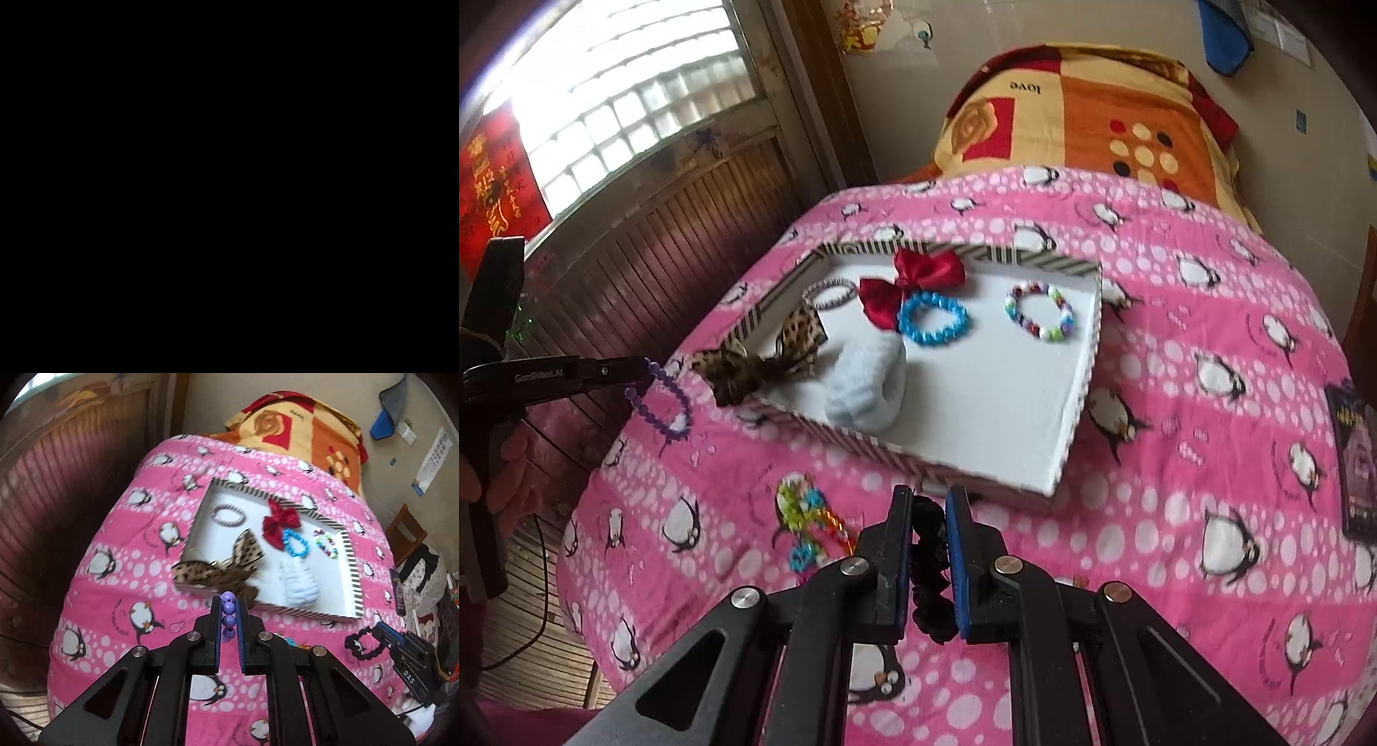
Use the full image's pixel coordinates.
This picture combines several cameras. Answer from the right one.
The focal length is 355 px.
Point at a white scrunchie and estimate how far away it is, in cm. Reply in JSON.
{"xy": [869, 386], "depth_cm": 22.3}
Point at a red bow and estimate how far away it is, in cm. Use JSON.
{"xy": [911, 280], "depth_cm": 32.8}
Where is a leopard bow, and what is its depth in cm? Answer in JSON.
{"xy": [757, 362], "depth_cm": 27.2}
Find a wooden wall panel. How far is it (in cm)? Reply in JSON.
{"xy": [648, 229], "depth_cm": 39.5}
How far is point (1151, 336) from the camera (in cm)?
25.4
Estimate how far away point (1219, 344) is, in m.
0.231
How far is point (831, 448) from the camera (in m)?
0.257
